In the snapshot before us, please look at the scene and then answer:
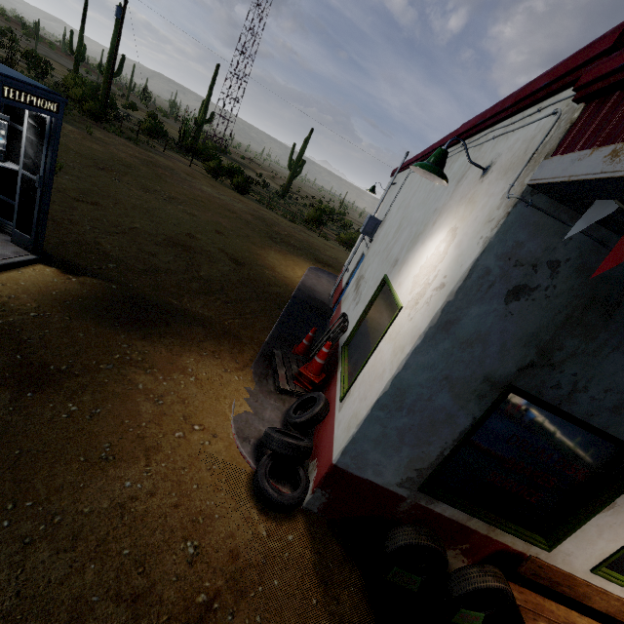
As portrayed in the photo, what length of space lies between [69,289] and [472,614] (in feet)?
23.4

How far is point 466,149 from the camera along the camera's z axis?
10.6 feet

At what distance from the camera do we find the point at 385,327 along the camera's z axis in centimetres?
420

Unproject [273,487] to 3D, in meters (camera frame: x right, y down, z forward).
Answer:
(-0.44, 2.02, 3.58)

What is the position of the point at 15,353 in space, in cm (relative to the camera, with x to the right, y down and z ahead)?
(-359, 50, 377)

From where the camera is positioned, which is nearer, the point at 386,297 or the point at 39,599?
the point at 39,599

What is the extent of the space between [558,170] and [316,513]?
4130 millimetres

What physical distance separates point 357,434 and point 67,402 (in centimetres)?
329

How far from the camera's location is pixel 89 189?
986 centimetres

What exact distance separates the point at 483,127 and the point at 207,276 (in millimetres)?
6714

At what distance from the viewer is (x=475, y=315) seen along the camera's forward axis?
109 inches

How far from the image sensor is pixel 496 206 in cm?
268

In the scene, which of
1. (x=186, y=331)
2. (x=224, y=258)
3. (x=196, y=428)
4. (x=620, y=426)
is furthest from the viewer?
(x=224, y=258)

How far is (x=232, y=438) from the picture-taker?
4188 millimetres

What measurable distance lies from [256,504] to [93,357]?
2926 mm

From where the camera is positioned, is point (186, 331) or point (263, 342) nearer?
point (186, 331)

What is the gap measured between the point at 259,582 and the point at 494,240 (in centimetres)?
371

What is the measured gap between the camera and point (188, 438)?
3861 mm

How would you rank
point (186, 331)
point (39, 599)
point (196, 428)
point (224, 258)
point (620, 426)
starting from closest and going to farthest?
point (39, 599)
point (620, 426)
point (196, 428)
point (186, 331)
point (224, 258)

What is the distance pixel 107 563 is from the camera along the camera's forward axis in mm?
2523

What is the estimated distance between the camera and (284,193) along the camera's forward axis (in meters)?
42.6

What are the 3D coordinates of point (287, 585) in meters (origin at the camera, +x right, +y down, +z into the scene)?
(-0.24, 2.65, 3.02)

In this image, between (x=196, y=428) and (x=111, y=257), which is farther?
(x=111, y=257)
